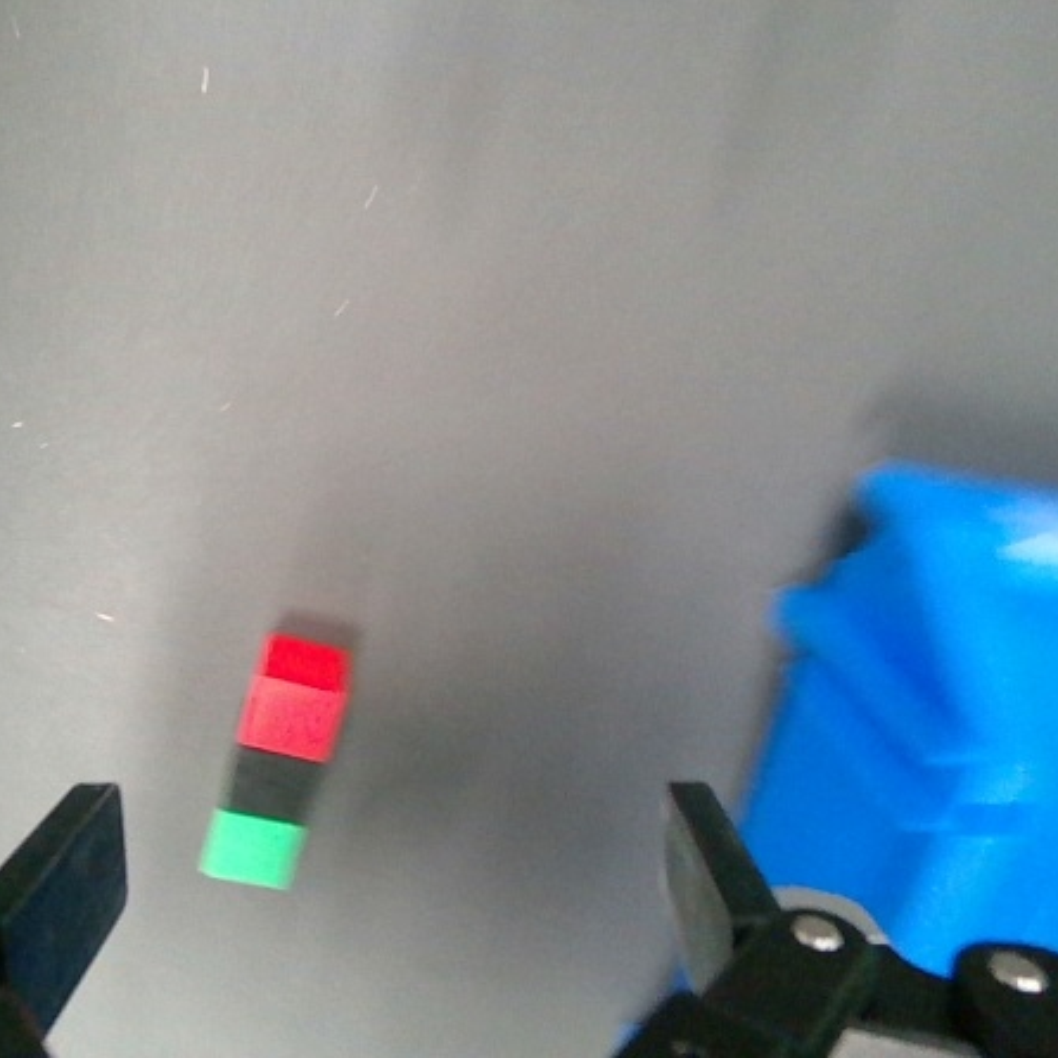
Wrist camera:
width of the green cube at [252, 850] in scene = 4.0 centimetres
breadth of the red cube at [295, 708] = 3.8 centimetres
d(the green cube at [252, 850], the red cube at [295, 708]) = 7.0 centimetres
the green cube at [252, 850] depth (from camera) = 39.0 centimetres
